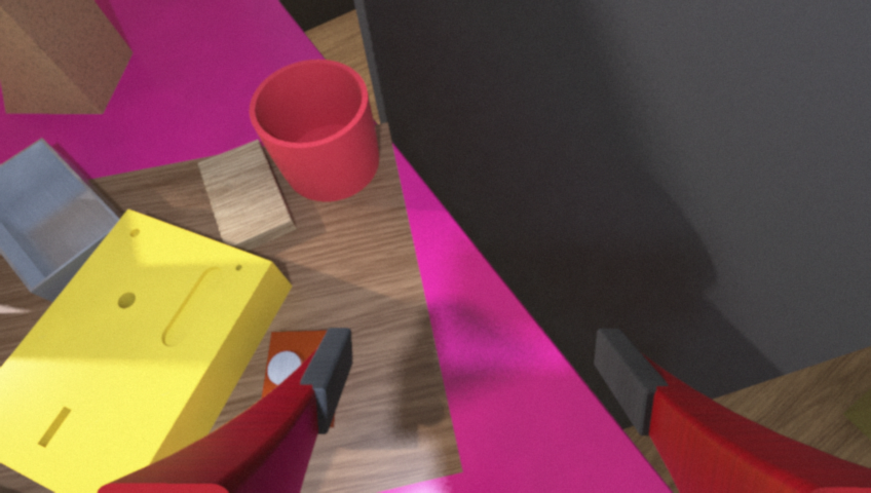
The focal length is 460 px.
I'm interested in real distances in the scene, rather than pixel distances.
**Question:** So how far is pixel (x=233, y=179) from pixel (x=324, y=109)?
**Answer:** 11.3 cm.

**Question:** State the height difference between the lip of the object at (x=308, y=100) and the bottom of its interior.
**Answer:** 7.8 cm.

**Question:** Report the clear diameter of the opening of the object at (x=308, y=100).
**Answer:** 9.3 cm.

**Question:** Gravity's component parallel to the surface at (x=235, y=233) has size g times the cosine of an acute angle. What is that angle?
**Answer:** 90°.

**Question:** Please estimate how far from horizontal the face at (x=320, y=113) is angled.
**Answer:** 87°.

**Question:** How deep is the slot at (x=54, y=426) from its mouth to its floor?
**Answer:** 0.9 cm.

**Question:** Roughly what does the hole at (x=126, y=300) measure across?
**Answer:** 1.4 cm.

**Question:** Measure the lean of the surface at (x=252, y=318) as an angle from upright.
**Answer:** 0°.

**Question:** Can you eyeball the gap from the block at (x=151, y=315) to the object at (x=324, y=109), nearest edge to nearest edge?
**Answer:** 8.5 cm.

